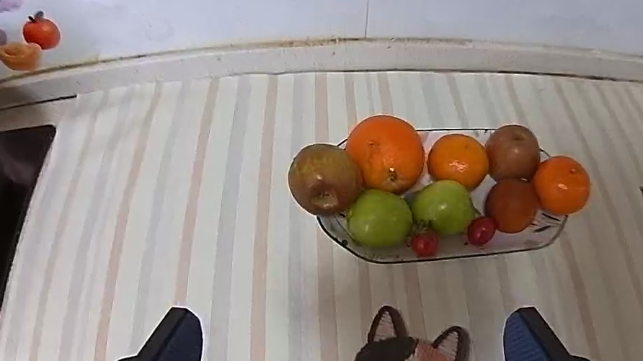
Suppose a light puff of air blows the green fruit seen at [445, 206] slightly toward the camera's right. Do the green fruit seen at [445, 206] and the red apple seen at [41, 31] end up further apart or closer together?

Further apart.

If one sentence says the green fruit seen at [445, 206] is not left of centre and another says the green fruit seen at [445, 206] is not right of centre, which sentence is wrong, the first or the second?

The second.

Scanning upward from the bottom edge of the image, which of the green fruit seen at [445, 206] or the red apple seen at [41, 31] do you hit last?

The red apple.

